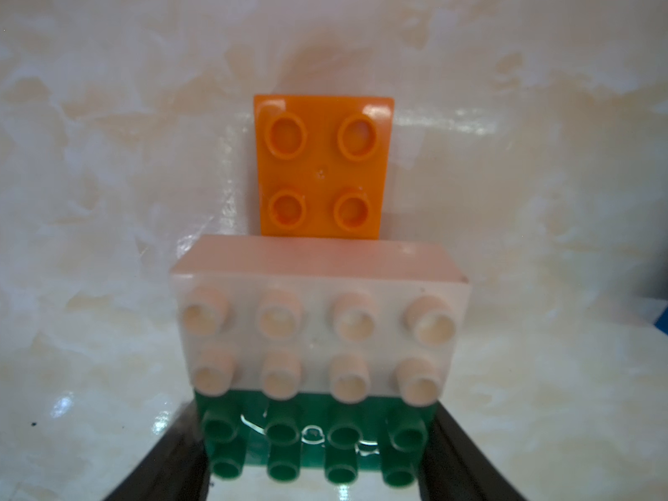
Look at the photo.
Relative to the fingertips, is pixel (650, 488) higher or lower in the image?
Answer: lower
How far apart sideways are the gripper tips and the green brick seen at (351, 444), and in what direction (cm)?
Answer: right 1.0
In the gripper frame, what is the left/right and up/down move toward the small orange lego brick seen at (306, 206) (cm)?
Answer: left 0.1; up 6.4
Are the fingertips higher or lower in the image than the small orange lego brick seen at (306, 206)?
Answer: lower
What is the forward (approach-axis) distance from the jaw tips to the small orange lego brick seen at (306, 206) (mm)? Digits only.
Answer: 6
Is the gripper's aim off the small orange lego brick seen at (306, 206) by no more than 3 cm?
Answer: no
